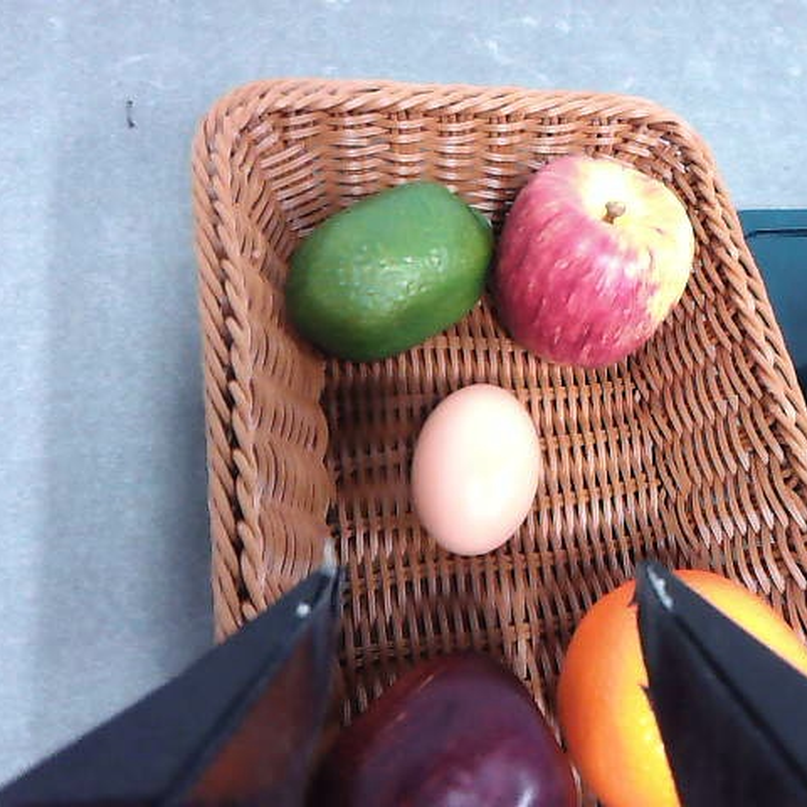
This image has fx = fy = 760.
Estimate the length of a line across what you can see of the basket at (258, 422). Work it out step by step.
Physical span ~ 23.4 cm
Edge pixels: (546, 713), (582, 93)
Span in pixels = sqrt((582 - 546)**2 + (713 - 93)**2) = 621 px
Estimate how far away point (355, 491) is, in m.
0.27
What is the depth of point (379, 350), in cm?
26.9
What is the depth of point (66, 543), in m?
0.26
